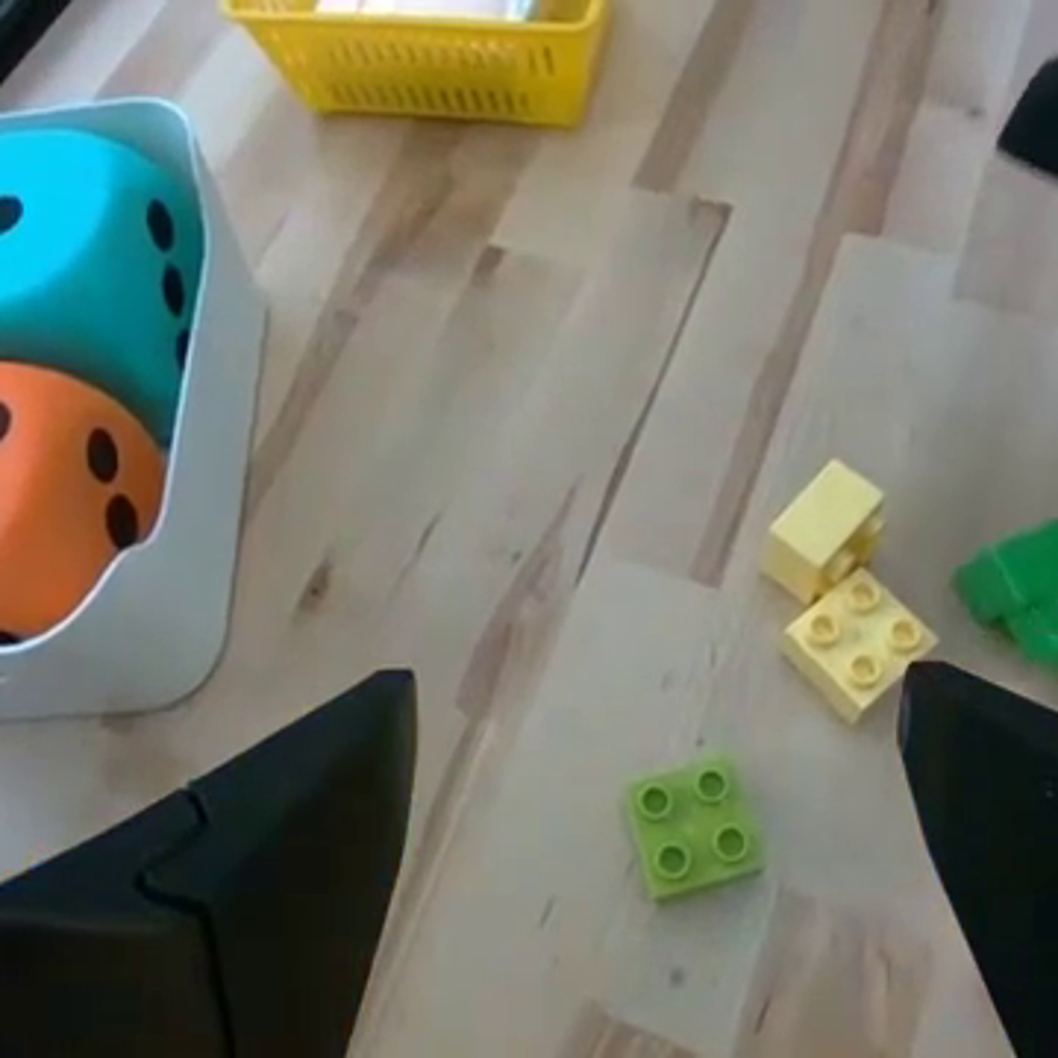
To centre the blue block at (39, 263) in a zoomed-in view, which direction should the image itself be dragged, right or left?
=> Right
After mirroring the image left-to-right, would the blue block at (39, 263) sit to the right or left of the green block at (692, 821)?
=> Right
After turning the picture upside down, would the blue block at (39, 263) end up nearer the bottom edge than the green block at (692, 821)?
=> Yes
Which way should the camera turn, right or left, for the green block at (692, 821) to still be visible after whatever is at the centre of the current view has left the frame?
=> Right
